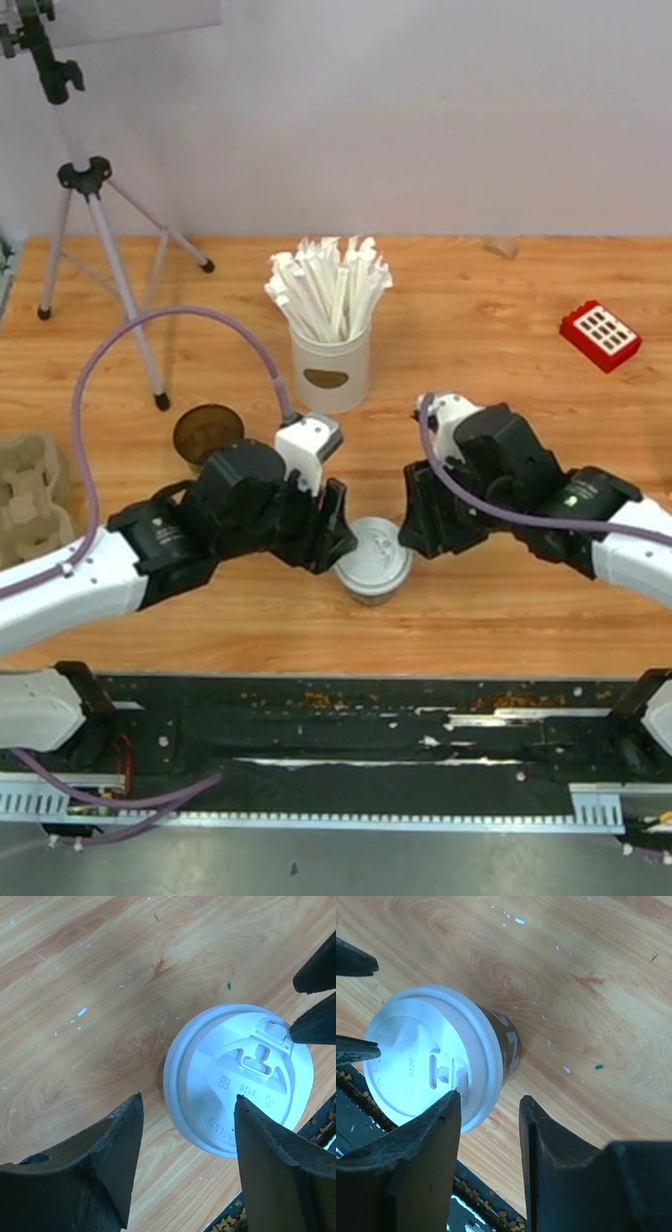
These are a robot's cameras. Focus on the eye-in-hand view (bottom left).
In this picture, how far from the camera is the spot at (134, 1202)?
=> 0.251m
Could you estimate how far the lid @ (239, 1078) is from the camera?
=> 0.160m
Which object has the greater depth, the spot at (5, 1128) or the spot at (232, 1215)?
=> the spot at (232, 1215)
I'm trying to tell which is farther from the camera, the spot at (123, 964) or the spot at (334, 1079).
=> the spot at (334, 1079)
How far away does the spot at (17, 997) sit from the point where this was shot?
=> 0.238m
